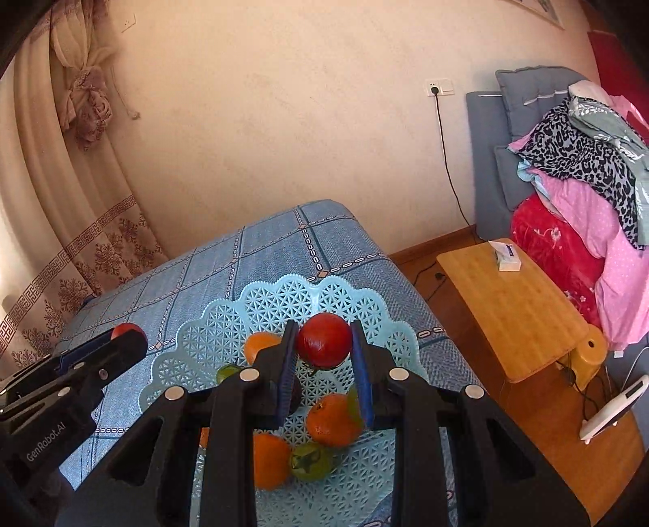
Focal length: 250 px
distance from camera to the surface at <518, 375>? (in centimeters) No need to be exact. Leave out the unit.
46
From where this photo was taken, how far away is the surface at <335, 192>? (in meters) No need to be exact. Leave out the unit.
1.11
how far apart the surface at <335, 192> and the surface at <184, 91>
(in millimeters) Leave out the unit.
838
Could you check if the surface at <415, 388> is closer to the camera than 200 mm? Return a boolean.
True
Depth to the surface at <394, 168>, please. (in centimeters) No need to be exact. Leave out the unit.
108
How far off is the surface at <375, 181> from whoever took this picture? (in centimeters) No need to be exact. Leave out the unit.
111
